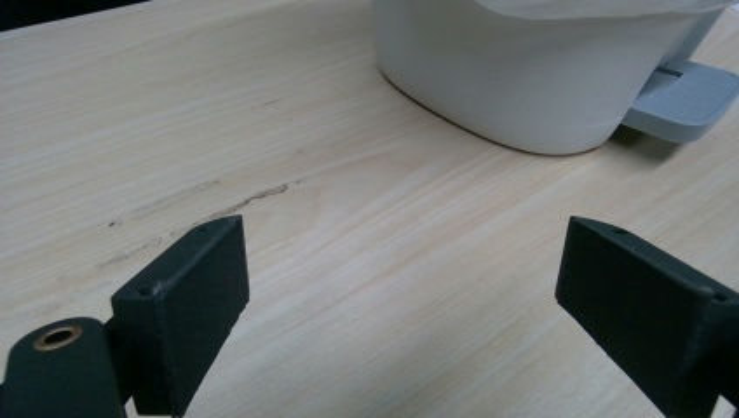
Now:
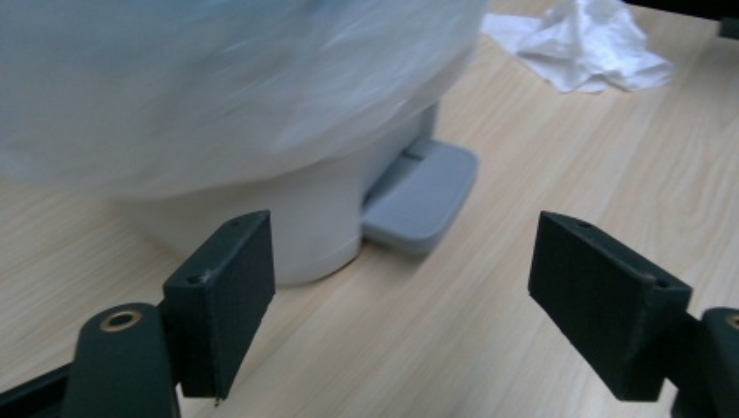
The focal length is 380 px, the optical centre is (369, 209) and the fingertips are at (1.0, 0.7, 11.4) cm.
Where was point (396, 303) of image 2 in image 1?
[639, 186]
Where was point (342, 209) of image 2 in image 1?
[621, 85]
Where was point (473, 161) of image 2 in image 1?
[738, 80]
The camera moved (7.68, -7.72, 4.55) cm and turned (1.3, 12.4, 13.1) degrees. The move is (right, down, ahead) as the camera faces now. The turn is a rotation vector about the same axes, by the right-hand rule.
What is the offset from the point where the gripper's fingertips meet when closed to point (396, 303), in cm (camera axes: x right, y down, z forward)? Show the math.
Same point in image 1: (639, 186)
Lens distortion: small
Without the rotation = (639, 186) rotated by (-1.3, -12.4, -13.1) degrees = (521, 152)
Disparity in y = 152 − 303 = -151 px
Pixels from centre = 152 − 209 = -57 px
Depth = (focal length × move down − pixels from centre × move ahead) ÷ disparity = (380 × (-7.72) − (-57) × 4.55) ÷ (-151) = (-2933.6 − (-259.35)) ÷ (-151) = -2674.25 ÷ (-151) = 17.7 cm
Right of the camera = (x − centre x) × depth ÷ focal length = (396 − 369) × 17.7 ÷ 380 = 1.3 cm
Down from the camera = (y − centre y) × depth ÷ focal length = (303 − 209) × 17.7 ÷ 380 = 4.4 cm
Offset = (right, down, depth) − fingertips = (1.3, 4.4, 17.7) − (1.0, 0.7, 11.4) = (0.3, 3.7, 6.3) cm
Between the fingers? no
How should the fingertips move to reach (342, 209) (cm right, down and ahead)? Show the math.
Same point in image 1: (621, 85)
Lens distortion: small
Without the rotation = (621, 85) rotated by (-1.3, -12.4, -13.1) degrees = (487, 67)
Disparity in x = 487 − 342 = 145 px
Pixels from centre = 487 − 369 = 118 px
Depth = (focal length × move right − pixels from centre × move ahead) ÷ disparity = (380 × 7.68 − 118 × 4.55) ÷ 145 = (2918.4 − 536.9) ÷ 145 = 2381.5 ÷ 145 = 16.4 cm
Right of the camera = (x − centre x) × depth ÷ focal length = (342 − 369) × 16.4 ÷ 380 = -1.2 cm
Down from the camera = (y − centre y) × depth ÷ focal length = (209 − 209) × 16.4 ÷ 380 = 0.0 cm
Offset = (right, down, depth) − fingertips = (-1.2, 0.0, 16.4) − (1.0, 0.7, 11.4) = (-2.2, -0.7, 5.0) cm
Between the fingers? no
